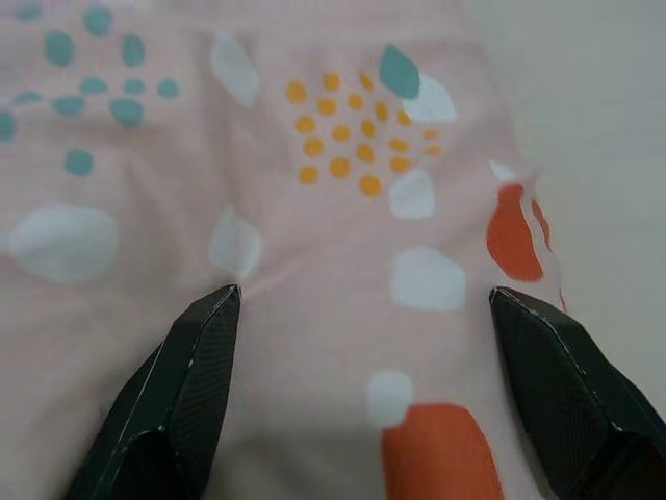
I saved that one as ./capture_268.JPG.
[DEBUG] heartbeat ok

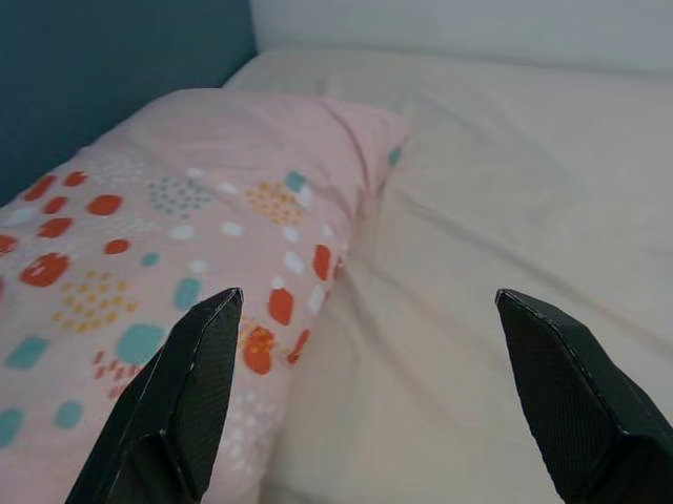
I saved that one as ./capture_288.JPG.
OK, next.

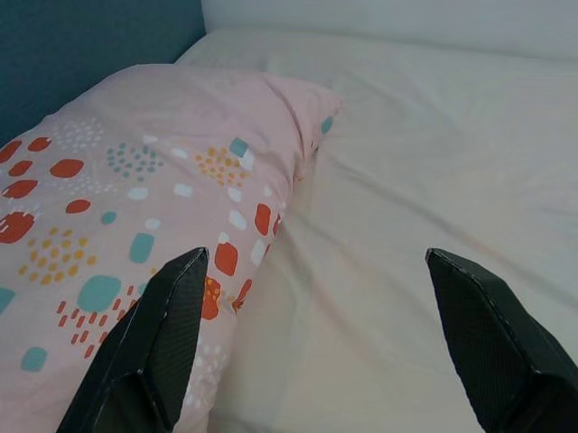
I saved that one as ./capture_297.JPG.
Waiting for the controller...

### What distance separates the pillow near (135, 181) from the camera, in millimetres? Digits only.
362

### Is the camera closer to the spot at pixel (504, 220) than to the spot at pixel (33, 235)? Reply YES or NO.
NO

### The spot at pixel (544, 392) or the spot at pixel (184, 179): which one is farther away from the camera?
spot at pixel (184, 179)

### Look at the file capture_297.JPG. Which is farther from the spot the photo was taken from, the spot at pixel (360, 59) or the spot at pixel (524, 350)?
spot at pixel (360, 59)

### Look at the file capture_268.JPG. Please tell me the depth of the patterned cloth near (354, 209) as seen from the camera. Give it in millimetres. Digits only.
118

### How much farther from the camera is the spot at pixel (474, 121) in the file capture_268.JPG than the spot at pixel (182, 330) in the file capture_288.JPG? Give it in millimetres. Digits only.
55

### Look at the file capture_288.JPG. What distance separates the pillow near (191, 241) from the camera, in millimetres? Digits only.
359

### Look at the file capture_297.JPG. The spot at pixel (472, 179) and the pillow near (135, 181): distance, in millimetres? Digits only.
447

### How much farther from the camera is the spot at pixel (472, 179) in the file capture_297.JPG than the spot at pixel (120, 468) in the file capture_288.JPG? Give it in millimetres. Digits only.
467

